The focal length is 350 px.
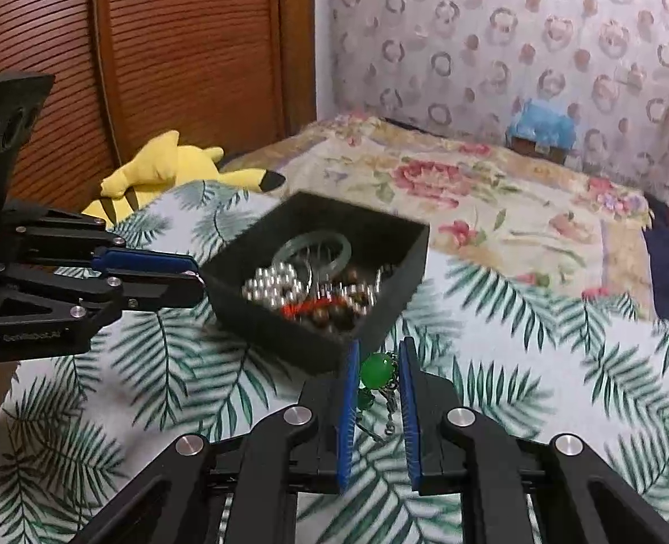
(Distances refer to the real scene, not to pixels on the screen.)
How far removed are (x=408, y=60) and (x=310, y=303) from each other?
202.4 centimetres

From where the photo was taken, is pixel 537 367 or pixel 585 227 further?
pixel 585 227

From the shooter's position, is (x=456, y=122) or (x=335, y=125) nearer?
(x=335, y=125)

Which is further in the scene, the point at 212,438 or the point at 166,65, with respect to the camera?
the point at 166,65

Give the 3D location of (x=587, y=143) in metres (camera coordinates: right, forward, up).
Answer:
(1.342, 1.433, 0.694)

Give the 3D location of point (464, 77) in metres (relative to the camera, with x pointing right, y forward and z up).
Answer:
(0.698, 1.650, 1.091)

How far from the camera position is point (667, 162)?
1.160m

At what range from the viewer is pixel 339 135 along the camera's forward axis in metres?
1.286

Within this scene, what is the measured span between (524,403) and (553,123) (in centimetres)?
185.1

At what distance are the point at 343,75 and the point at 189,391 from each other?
2.286 metres

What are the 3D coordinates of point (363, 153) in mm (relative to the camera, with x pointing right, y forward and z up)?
(99, 1220, 428)

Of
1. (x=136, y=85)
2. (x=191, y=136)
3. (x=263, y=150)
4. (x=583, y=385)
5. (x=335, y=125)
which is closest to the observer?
(x=583, y=385)

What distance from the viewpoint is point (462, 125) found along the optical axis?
1.829 metres

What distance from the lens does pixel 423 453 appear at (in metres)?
0.070

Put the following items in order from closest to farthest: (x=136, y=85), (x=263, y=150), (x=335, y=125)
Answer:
(x=136, y=85)
(x=263, y=150)
(x=335, y=125)

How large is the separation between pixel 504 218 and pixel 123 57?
1.161 metres

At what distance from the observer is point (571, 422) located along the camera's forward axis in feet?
0.589

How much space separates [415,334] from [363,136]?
119.3 cm

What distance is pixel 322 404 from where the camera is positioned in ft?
0.293

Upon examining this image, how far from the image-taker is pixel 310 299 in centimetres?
25.0

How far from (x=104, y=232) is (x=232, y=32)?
114.4 cm

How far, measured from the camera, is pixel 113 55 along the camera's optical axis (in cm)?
67.2

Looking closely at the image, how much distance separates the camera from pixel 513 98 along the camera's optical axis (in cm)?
157.4
